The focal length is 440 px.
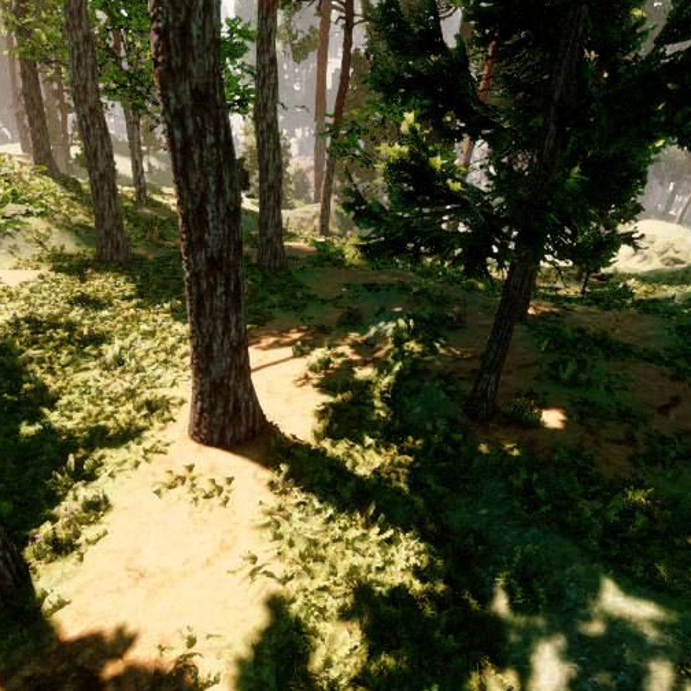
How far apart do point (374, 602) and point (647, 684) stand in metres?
2.80

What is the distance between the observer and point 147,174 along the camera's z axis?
63.4m

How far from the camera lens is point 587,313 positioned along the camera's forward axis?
1721 centimetres

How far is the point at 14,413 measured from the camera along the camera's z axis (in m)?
8.70

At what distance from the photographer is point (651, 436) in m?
7.78

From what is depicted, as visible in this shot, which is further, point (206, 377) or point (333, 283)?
point (333, 283)

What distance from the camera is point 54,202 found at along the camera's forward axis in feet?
70.6

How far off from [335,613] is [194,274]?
16.8 ft

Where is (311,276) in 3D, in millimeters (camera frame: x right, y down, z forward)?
(-1357, -2812, 18390)

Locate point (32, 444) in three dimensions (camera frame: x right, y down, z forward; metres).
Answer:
(-5.53, 1.78, 7.84)

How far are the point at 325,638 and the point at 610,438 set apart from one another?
6197mm

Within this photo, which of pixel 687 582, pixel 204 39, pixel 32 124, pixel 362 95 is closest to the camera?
pixel 687 582

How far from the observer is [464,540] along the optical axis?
6.01 metres

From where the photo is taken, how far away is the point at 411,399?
929 centimetres

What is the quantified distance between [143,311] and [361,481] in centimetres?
1011

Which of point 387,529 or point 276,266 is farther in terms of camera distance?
point 276,266

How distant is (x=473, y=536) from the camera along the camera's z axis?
5991 mm

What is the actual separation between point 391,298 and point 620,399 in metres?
7.46

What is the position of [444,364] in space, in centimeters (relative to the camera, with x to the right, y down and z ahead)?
(246, 48, 1073)

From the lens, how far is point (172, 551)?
231 inches

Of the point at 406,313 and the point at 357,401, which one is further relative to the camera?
the point at 406,313

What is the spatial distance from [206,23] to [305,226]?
39.3 metres

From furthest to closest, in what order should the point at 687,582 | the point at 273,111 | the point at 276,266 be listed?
the point at 276,266 → the point at 273,111 → the point at 687,582
